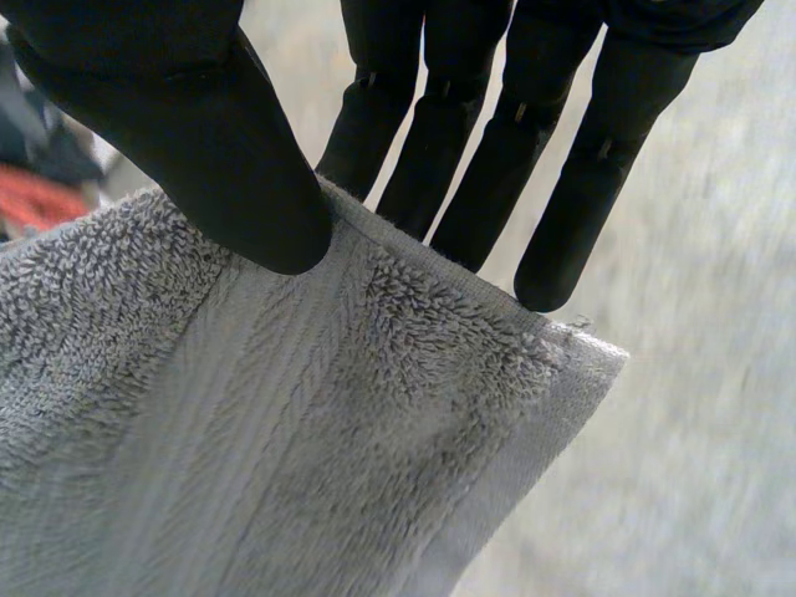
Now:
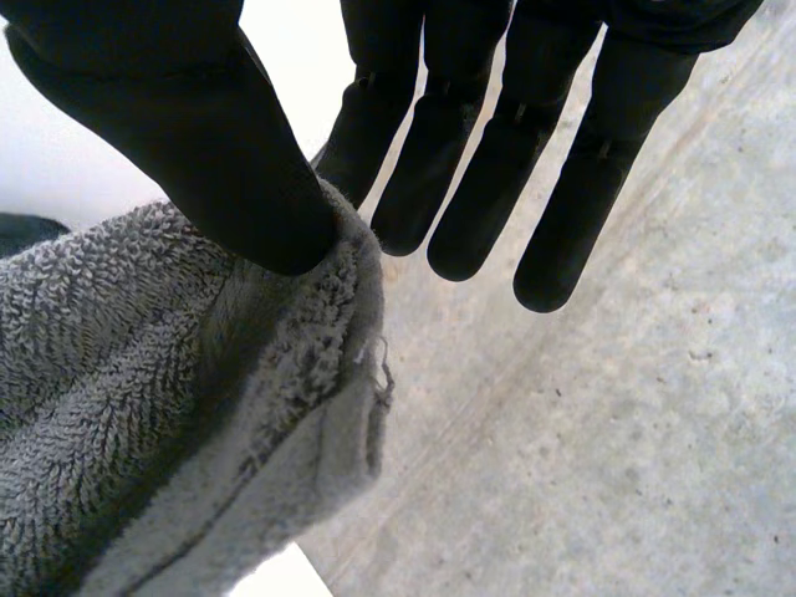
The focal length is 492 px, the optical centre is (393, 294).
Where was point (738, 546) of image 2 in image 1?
[702, 382]
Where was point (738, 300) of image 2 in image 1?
[752, 118]
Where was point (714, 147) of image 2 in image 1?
out of view
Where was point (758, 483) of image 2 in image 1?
[735, 319]
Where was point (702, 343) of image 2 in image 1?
[702, 169]
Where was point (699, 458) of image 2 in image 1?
[678, 294]
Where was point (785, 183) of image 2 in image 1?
out of view
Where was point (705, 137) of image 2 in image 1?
out of view
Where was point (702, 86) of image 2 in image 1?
out of view
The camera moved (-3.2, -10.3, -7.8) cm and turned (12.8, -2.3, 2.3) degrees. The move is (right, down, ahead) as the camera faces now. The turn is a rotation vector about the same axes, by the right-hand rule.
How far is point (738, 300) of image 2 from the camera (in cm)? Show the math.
Match in image 1: (752, 118)
Lens distortion: small
With the camera's turn undone = (752, 118) rotated by (-12.8, 2.3, -2.3) degrees = (757, 217)
Parallax in y = 217 - 300 = -83 px
Pixels from centre = 217 - 294 = -77 px
Depth = (focal length · move down - pixels from centre · move ahead) / parallax = (492 · (-10.3) - (-77) · (-7.8)) / (-83) = (-5067.6 - 600.6) / (-83) = -5668.2 / (-83) = 68.3 cm
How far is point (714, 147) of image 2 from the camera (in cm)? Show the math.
Match in image 1: out of view, so can't triangulate
Depth ≈ 71.3 cm
